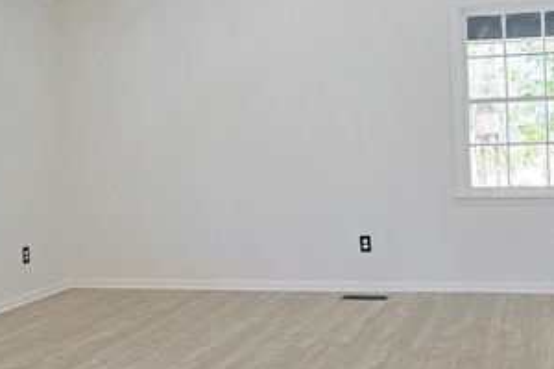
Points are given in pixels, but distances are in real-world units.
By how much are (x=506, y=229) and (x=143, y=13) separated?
10.9 ft

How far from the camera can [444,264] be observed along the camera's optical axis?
19.8 feet

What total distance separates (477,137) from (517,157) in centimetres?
33

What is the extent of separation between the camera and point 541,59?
580cm

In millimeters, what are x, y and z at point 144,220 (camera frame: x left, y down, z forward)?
(1066, 288, 6775)

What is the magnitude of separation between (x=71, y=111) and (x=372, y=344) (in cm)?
349

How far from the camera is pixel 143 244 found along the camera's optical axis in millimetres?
6796

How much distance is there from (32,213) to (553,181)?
3.96 m

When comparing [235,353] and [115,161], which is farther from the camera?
[115,161]

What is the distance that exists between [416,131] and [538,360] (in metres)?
2.25

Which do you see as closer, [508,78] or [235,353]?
[235,353]

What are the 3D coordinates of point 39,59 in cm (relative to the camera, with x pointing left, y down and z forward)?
(188, -100, 663)

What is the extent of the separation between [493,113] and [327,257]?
1.66 metres

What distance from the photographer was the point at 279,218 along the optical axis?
640 centimetres

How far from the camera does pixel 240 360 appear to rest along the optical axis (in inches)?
178

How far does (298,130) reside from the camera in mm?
6303

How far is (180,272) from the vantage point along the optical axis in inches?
264

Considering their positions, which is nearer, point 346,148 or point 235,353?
point 235,353

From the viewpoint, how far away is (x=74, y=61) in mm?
6860

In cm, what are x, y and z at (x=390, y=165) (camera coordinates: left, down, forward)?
(-85, -15, 610)

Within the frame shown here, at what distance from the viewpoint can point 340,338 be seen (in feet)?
16.0
